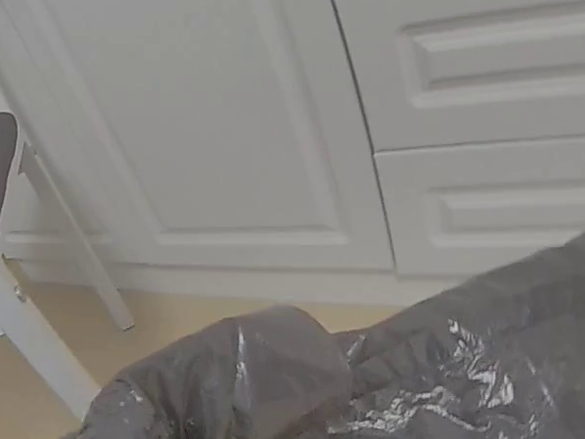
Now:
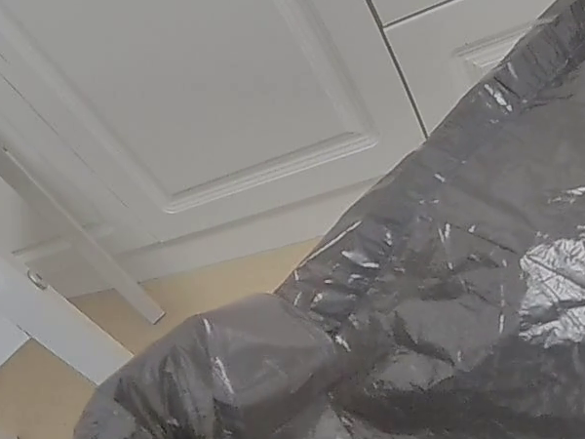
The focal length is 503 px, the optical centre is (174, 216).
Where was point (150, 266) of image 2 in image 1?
[134, 281]
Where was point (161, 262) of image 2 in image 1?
[144, 280]
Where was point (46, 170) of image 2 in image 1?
[66, 175]
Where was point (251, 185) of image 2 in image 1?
[234, 243]
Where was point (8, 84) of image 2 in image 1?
[52, 98]
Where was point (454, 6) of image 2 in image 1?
[439, 152]
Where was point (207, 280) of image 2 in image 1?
[178, 308]
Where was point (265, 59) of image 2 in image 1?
[269, 147]
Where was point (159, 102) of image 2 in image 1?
[173, 153]
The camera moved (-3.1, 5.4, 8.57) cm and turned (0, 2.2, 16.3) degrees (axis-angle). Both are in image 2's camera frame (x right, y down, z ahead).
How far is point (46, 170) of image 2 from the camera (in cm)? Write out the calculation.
In image 1: (66, 175)
Lens distortion: small
Corrected for the turn = (66, 175) rotated by (0, -2.2, -16.3) degrees = (39, 210)
Parallax in y = 210 - 170 = 40 px
Pixels from centre = 210 - 216 = -6 px
Depth = (focal length × move down - pixels from centre × move ahead) / parallax = (503 × 5.4 - (-6) × 8.57) / 40 = (2716.2 - (-51.42)) / 40 = 2767.62 / 40 = 69.2 cm
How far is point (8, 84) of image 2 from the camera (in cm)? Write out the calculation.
In image 1: (52, 98)
Lens distortion: too large to triangulate
Depth by eye ≈ 59.0 cm
